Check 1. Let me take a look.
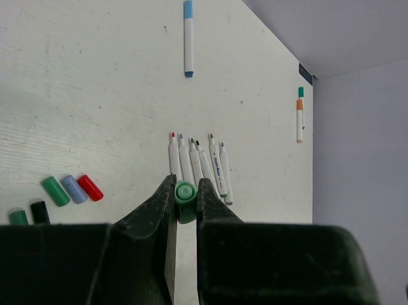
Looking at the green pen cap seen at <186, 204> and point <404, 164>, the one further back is point <404, 164>.
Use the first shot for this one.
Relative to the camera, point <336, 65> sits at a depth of 751 mm.
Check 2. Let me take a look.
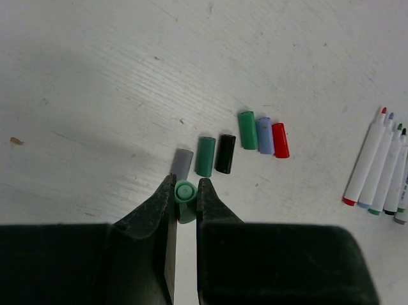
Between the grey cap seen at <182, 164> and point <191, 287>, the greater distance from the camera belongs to point <191, 287>.
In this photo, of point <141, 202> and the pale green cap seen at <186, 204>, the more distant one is point <141, 202>.
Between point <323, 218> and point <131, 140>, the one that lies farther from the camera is point <323, 218>.
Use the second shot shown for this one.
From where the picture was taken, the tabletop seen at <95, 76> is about 158 mm away.
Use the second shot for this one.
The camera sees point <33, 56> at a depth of 142 mm.
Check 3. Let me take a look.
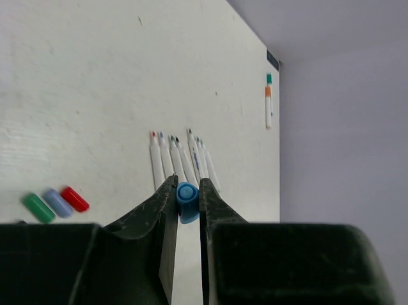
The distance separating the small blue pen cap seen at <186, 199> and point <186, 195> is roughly 3 mm.
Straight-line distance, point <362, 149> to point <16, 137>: 811 mm.
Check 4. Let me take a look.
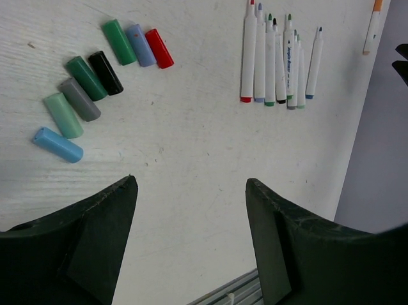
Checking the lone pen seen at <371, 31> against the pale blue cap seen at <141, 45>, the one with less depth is the pale blue cap.
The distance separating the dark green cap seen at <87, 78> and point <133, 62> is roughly 37 mm.
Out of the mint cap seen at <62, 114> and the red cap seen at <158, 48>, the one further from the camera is the red cap.
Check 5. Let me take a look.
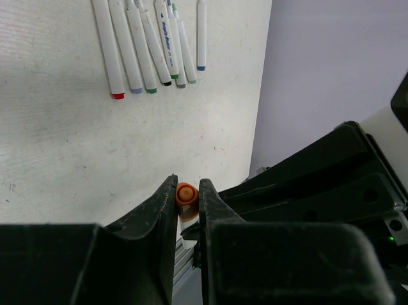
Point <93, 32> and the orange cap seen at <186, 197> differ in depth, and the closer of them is the orange cap seen at <186, 197>.
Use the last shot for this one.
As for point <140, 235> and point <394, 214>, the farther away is point <394, 214>.
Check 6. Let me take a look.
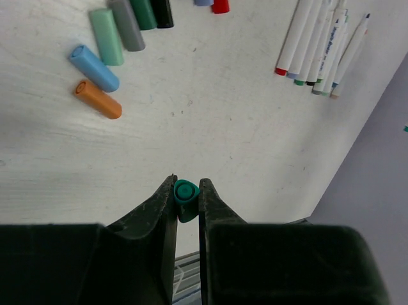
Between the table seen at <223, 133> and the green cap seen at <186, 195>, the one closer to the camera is the green cap.
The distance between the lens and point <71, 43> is 142 mm.
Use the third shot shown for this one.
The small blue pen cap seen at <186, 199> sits 126 mm from the camera.
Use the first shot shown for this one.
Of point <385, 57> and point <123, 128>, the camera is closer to point <123, 128>.
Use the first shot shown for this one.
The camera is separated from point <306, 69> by 772 mm.
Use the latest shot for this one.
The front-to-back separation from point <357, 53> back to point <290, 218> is 193 mm.
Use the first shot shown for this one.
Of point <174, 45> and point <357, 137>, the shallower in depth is point <174, 45>.
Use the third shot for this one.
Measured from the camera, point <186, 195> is 127 mm away.
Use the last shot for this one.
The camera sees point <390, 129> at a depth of 692 mm.
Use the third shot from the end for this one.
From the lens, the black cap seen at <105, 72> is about 177 mm away.
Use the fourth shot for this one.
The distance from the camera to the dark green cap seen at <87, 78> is 168 mm.
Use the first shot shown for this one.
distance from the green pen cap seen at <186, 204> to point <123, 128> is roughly 217 mm
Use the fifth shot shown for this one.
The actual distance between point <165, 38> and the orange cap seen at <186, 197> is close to 246 mm.
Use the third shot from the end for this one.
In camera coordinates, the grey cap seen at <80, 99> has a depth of 169 mm.
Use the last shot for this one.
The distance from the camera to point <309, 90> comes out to 372 mm.
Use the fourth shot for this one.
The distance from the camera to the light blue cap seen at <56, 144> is 165 mm.
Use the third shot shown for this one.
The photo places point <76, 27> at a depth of 268 mm.
